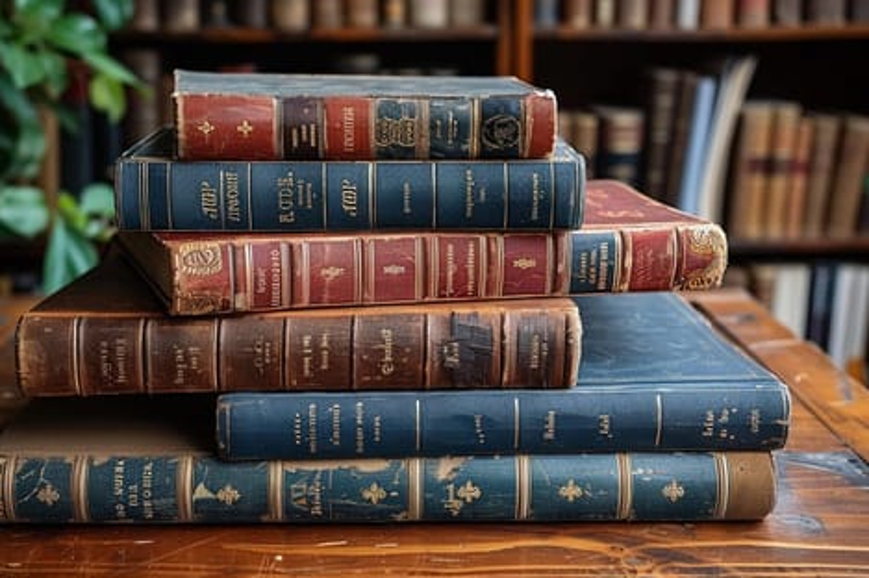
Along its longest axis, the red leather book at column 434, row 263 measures 8.6 inches.
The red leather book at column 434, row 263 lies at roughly 28.5 inches from the camera.
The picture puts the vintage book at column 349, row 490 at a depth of 28.3 inches.
